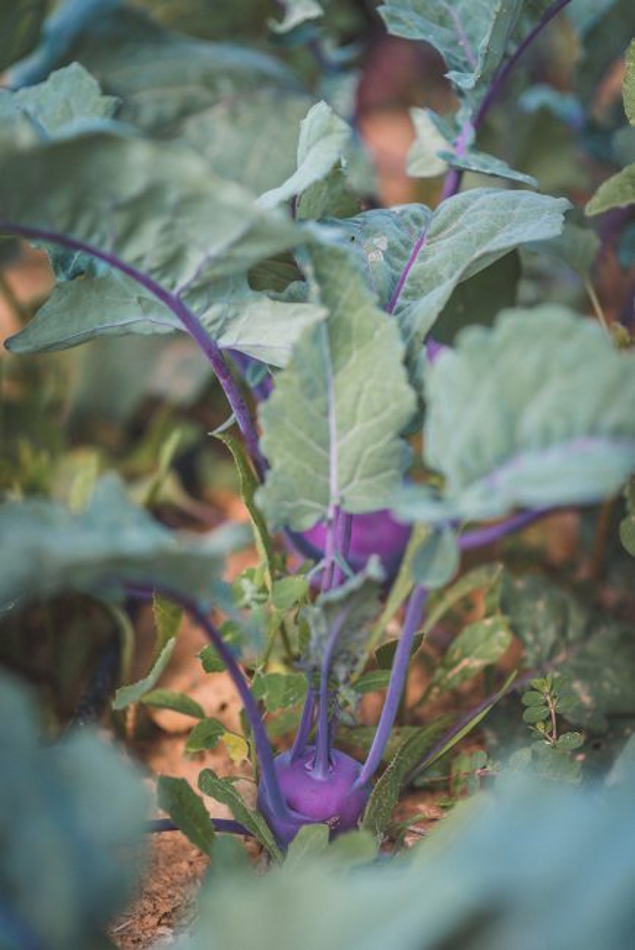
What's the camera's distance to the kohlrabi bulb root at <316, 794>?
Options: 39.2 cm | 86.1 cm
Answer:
86.1 cm
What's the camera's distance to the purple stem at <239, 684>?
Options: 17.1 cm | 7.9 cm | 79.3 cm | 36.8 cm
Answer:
79.3 cm
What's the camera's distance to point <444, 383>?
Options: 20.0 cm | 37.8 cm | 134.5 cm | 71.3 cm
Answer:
71.3 cm
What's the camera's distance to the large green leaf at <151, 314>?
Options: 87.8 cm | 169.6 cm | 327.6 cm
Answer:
87.8 cm
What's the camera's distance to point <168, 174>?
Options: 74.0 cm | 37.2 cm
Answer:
74.0 cm
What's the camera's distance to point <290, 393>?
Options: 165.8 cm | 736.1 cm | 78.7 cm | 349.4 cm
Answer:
78.7 cm
